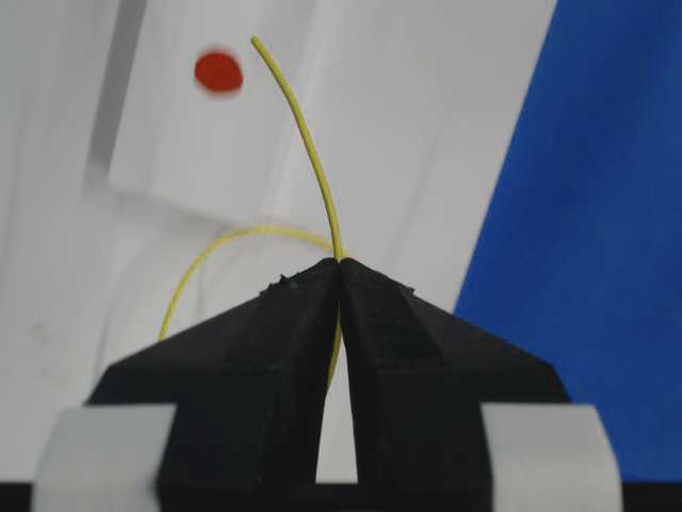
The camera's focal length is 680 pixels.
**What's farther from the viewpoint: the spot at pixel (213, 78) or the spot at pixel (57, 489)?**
The spot at pixel (213, 78).

